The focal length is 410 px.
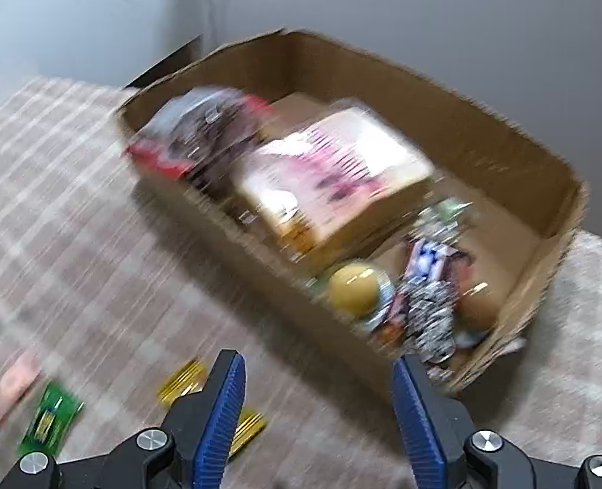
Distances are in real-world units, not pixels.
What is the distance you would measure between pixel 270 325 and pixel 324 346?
3.8 cm

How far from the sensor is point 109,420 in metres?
0.175

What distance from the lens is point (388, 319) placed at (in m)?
0.184

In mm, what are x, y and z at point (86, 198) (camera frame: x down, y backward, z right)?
(-35, -273, -161)

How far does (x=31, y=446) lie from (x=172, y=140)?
0.177 m

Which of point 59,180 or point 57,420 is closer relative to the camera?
point 57,420

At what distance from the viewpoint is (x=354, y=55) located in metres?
0.278

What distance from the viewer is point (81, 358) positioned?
19.6 centimetres

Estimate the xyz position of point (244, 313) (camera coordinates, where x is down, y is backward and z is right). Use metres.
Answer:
(0.037, -0.215, -0.031)

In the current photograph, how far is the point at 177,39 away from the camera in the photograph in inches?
27.61

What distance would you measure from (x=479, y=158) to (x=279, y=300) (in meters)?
0.163

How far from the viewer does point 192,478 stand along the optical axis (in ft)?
0.226

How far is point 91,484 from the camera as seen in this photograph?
65 mm

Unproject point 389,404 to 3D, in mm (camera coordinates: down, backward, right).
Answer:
(77, -182, 42)

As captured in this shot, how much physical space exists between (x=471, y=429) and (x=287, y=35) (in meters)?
0.310

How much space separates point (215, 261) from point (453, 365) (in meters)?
0.144

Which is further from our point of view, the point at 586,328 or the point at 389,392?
the point at 586,328

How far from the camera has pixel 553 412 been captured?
0.172 meters

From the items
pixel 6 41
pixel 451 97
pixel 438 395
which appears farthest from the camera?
pixel 6 41

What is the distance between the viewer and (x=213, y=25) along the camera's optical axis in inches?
28.69

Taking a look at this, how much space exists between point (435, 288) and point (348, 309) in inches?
1.71

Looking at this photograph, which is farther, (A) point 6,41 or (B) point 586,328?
(A) point 6,41

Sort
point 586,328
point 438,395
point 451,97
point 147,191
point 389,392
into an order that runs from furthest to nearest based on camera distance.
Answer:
point 147,191
point 451,97
point 586,328
point 389,392
point 438,395
